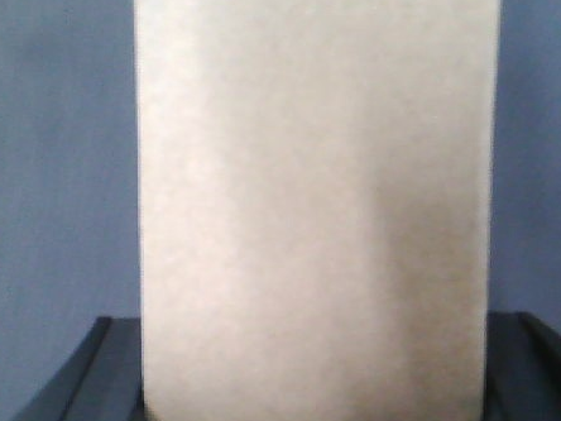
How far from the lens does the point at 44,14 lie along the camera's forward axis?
51.3cm

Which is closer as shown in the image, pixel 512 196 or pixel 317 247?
pixel 317 247

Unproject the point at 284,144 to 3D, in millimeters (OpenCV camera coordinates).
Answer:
(1, -9, 83)

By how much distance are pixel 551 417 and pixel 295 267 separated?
38 mm

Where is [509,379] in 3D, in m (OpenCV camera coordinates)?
(0.032, 0.024, 0.087)

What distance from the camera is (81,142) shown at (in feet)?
1.501

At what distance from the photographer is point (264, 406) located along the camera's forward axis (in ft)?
0.291

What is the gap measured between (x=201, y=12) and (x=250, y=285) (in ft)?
0.121

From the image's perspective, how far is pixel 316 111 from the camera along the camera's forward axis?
0.082 m

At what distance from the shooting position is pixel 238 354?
0.290 feet

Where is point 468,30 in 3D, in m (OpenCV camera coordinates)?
(0.024, -0.023, 0.080)

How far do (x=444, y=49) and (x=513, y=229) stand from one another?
297 mm

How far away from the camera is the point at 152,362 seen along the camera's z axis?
8.9cm

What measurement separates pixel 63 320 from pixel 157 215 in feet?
1.148

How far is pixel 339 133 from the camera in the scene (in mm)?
82

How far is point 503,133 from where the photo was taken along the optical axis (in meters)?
0.374

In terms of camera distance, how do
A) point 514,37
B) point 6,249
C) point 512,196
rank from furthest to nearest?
point 6,249, point 514,37, point 512,196

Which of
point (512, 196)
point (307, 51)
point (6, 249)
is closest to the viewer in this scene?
point (307, 51)

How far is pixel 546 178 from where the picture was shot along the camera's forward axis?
35.9cm

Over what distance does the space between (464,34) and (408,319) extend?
0.128 feet

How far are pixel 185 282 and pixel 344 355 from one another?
0.080 ft

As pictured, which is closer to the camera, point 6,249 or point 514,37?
point 514,37
